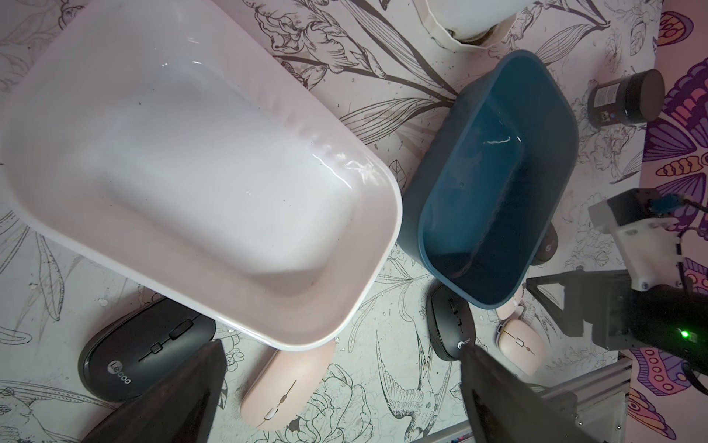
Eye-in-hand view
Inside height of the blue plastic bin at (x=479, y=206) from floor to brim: 6.1 cm
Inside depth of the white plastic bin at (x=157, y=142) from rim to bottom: 6.2 cm
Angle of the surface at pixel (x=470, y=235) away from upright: 88 degrees
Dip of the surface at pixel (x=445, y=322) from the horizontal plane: 5 degrees
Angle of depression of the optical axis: 66 degrees
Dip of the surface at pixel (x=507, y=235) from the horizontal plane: 83 degrees
